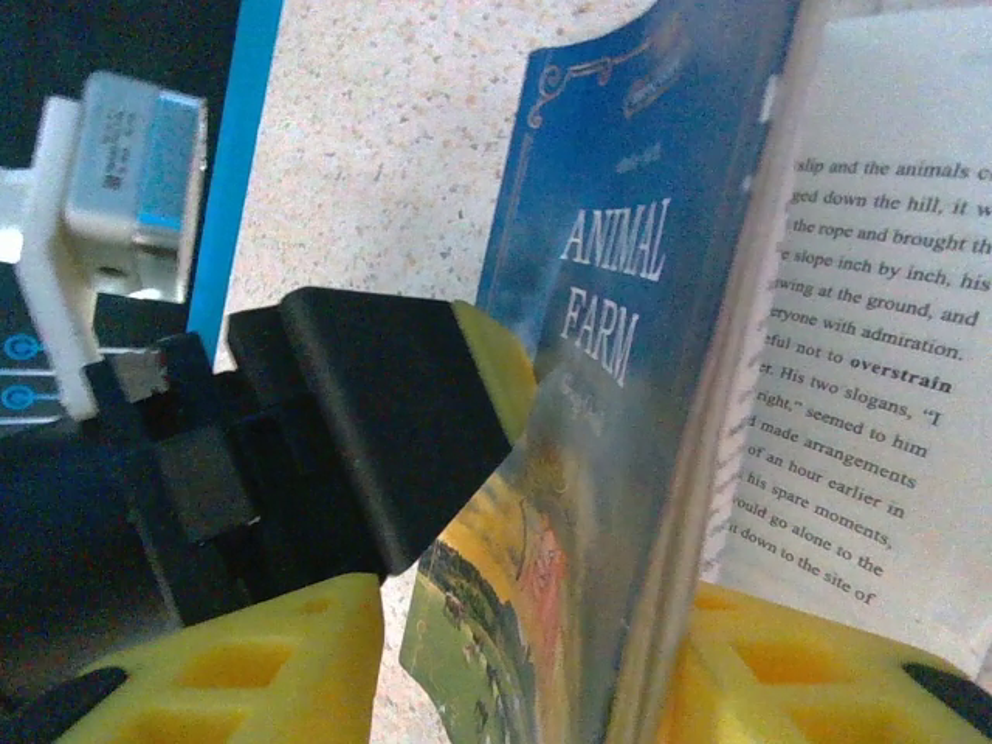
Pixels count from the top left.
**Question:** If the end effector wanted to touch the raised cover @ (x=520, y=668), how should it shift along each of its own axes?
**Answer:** 0.004 m right; 0.056 m down; 0.032 m forward

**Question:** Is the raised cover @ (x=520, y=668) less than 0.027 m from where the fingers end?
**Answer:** no

